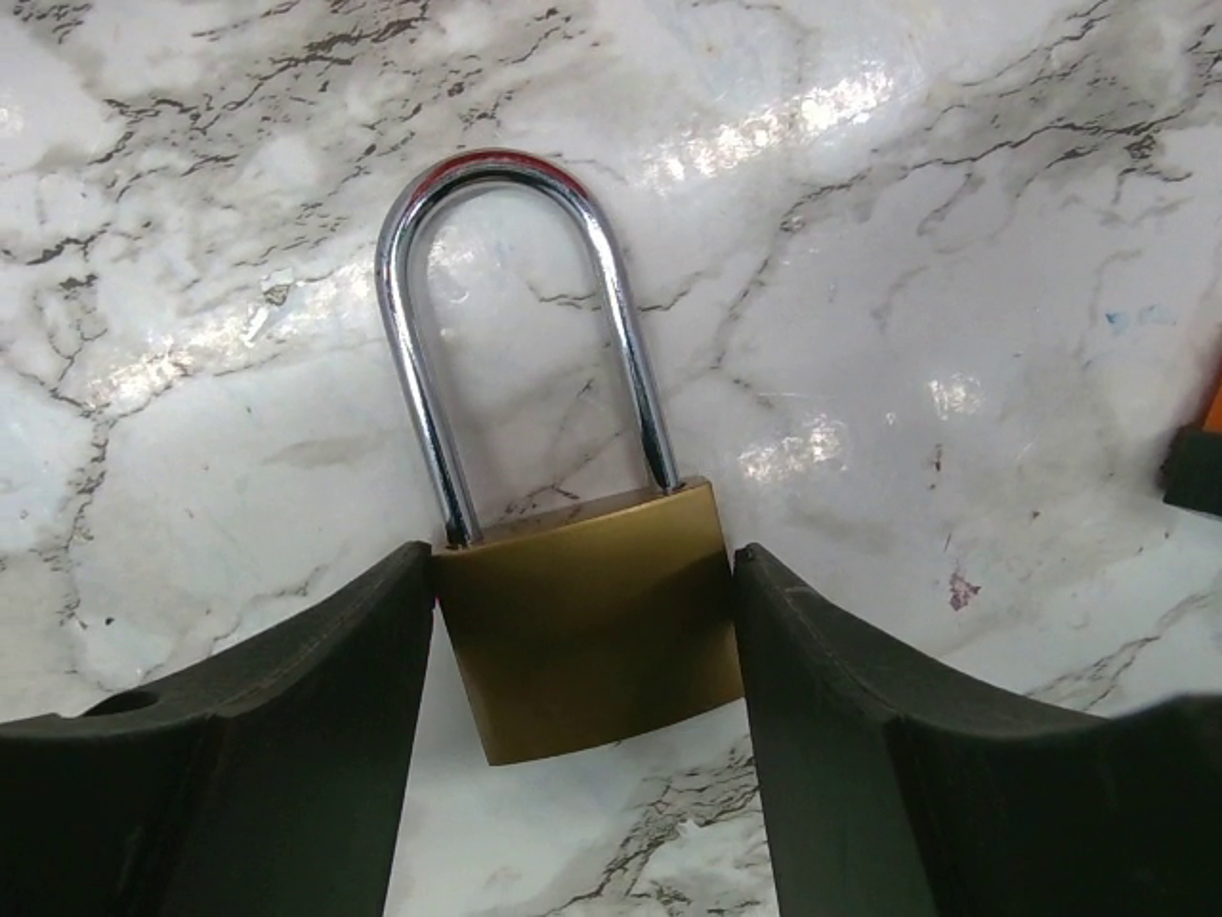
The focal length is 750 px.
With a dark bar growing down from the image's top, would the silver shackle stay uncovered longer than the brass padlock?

no

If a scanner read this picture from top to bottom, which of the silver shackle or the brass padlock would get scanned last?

the brass padlock

